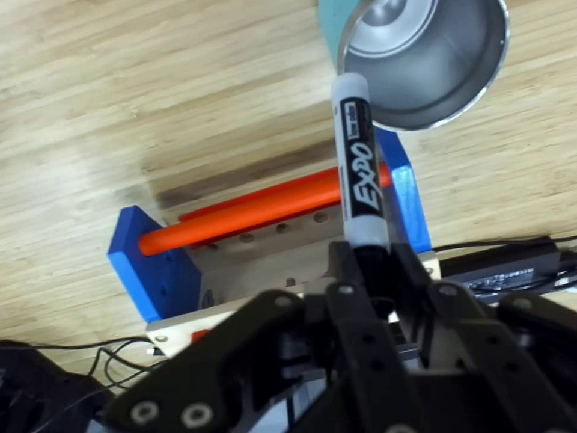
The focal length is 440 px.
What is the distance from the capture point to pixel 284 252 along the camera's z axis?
463 mm

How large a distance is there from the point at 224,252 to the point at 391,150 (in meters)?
0.222

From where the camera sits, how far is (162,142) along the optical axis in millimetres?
392

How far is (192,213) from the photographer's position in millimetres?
442

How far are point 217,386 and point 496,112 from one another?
38.3 cm

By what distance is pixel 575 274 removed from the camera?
53.8cm

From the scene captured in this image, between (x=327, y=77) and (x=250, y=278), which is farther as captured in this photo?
(x=250, y=278)

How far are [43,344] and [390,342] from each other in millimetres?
622

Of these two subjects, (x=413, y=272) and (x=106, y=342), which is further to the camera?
(x=106, y=342)

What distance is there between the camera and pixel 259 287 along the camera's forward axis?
430 millimetres

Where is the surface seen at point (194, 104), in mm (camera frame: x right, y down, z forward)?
(-78, -93, 369)

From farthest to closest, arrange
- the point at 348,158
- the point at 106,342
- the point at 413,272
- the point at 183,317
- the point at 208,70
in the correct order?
1. the point at 106,342
2. the point at 183,317
3. the point at 208,70
4. the point at 348,158
5. the point at 413,272

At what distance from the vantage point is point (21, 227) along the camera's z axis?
45.1 cm

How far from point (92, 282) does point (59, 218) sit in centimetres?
10.3

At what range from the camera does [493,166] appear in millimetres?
433

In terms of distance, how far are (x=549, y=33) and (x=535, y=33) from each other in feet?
0.039

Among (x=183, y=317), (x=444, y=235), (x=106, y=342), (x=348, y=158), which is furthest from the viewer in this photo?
(x=106, y=342)

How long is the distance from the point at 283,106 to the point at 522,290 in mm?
381

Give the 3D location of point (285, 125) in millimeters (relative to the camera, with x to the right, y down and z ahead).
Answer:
(-2, -80, 387)

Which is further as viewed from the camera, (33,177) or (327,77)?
(33,177)

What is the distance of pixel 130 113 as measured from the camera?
37.1cm

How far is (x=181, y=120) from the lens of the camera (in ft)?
1.240

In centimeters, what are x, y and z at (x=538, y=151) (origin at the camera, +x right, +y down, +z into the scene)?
(24.3, -6.3, 42.6)
